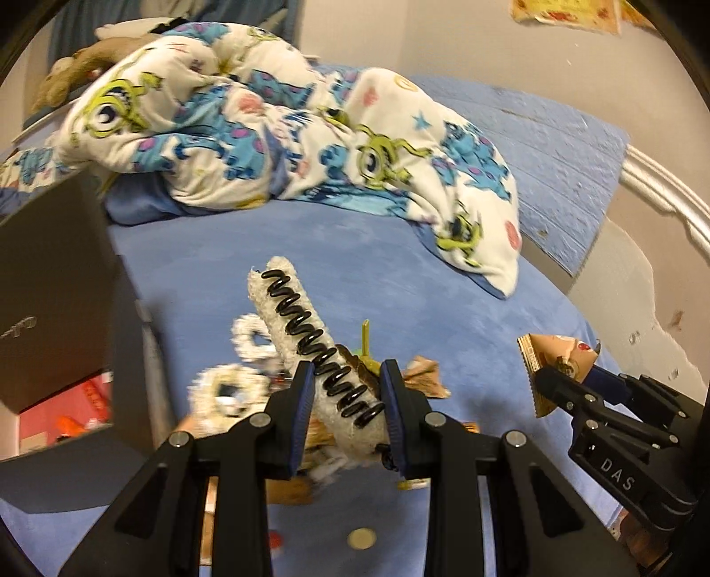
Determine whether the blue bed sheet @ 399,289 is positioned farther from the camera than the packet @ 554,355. yep
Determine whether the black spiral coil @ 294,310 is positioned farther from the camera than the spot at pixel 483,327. nope
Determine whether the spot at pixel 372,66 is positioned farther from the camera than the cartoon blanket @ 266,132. yep
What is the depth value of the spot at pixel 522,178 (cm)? 58.7 cm
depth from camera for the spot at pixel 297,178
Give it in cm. 59.0 cm
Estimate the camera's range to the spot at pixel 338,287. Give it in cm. 38.6 cm
